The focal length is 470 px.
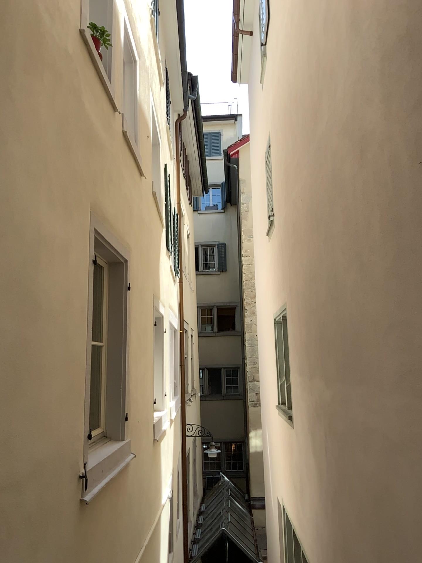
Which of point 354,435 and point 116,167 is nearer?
point 354,435

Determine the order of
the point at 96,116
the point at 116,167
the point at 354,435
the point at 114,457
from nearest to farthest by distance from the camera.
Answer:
1. the point at 354,435
2. the point at 96,116
3. the point at 114,457
4. the point at 116,167

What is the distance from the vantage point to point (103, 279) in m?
4.03

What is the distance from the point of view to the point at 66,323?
8.43 ft

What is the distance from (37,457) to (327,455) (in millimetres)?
2276

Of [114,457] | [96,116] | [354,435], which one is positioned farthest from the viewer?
[114,457]

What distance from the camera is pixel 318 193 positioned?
11.8 feet

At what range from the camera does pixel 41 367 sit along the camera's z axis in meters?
2.19

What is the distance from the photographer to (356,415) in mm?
2781

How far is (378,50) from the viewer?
2199 mm

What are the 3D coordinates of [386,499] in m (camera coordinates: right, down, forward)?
(0.84, 1.05, 2.26)

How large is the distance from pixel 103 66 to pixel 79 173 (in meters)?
1.05

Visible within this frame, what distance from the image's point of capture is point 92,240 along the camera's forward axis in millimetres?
3307

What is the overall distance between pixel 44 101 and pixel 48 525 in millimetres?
2033

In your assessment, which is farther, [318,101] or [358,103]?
[318,101]

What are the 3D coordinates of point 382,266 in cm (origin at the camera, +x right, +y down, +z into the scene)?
(81, -7, 223)

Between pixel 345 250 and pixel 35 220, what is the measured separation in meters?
1.79

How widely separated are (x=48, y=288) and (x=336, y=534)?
2612mm

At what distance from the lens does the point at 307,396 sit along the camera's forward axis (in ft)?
14.3

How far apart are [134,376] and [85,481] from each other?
1.53m

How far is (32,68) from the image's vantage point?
214 cm

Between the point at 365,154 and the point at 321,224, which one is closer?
the point at 365,154

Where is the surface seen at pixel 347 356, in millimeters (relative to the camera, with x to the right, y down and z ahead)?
(844, 476, 2928)
